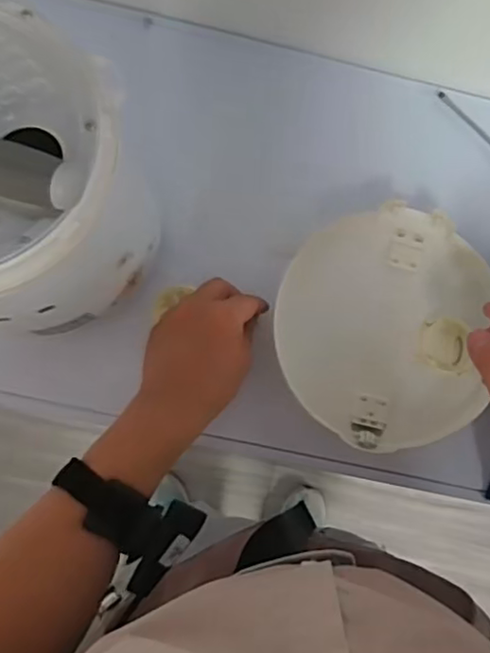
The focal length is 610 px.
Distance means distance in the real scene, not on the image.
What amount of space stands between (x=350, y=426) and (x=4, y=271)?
28.4 cm

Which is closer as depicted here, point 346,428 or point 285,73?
point 346,428

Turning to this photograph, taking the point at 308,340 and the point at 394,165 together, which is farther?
the point at 394,165

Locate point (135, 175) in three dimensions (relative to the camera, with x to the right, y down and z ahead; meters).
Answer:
(-0.090, -0.132, 0.564)

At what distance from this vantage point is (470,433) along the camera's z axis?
0.542m

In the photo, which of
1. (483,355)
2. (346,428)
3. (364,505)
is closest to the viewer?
(483,355)

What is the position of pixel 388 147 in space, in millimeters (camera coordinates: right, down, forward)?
(143, -175, 589)

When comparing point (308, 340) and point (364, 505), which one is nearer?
point (308, 340)

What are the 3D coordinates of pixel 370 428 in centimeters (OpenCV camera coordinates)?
(11.1, 8.9, 51.5)

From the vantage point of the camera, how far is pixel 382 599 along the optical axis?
0.334 metres

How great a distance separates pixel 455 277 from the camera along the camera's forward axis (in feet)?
1.753

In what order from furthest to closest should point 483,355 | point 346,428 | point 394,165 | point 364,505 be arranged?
1. point 364,505
2. point 394,165
3. point 346,428
4. point 483,355

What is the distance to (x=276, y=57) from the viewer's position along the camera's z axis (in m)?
0.616

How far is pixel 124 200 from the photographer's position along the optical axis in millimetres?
563

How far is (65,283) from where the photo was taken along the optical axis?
1.687 ft

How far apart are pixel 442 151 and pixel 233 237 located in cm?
22.7

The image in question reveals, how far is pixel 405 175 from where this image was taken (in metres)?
0.593

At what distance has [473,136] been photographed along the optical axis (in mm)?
593

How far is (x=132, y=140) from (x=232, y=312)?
18.8 cm

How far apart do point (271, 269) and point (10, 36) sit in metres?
0.263

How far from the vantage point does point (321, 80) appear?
0.598 metres

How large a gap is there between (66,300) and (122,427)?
0.121m

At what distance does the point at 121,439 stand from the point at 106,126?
212 mm
